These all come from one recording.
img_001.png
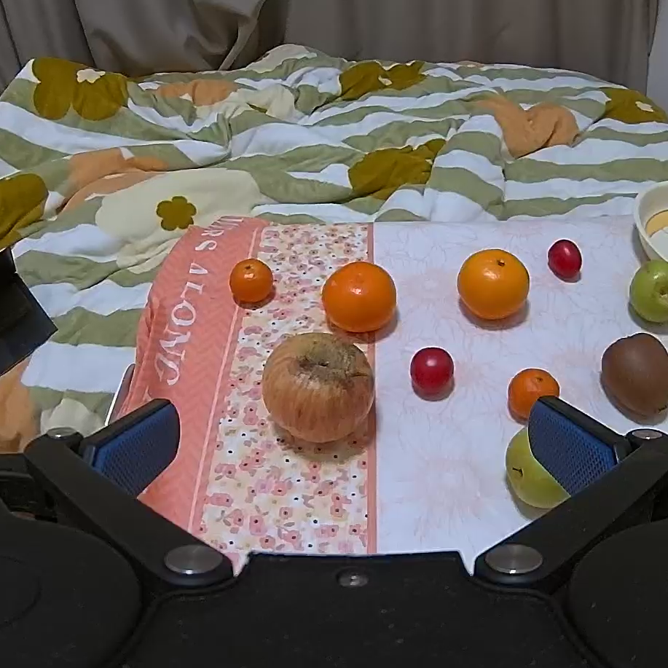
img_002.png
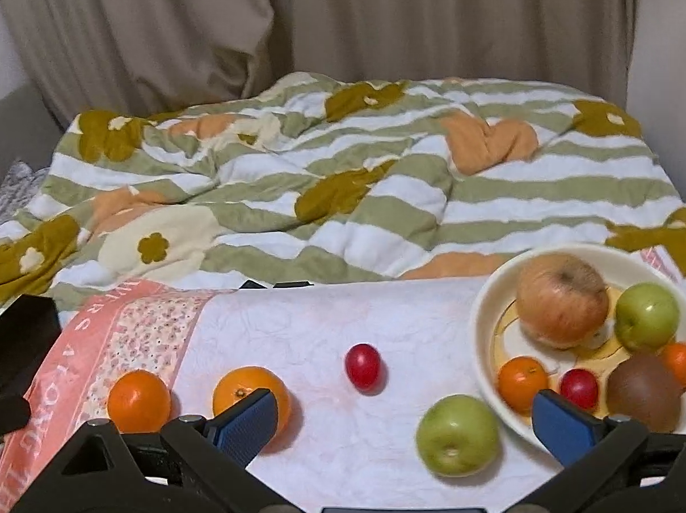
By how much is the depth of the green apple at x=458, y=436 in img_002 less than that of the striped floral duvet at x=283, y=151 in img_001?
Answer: 31.2 in
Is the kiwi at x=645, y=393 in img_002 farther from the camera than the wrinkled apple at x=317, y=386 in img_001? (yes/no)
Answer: no
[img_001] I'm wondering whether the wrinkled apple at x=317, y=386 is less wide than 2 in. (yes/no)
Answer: no
